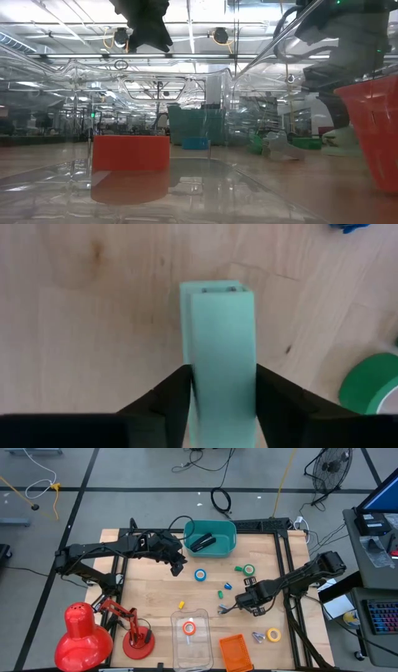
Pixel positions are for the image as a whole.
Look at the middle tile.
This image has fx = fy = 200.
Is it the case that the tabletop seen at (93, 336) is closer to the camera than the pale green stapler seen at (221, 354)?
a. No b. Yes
a. No
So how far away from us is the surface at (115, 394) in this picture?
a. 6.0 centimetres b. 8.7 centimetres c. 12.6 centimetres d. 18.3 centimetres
c. 12.6 centimetres
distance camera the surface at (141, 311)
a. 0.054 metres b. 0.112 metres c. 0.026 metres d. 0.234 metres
b. 0.112 metres
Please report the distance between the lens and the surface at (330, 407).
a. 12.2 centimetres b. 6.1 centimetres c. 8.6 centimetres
b. 6.1 centimetres
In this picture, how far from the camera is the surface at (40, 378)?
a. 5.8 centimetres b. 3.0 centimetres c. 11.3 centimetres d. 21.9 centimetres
c. 11.3 centimetres
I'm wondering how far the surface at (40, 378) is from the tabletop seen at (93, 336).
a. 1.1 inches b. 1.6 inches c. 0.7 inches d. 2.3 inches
b. 1.6 inches
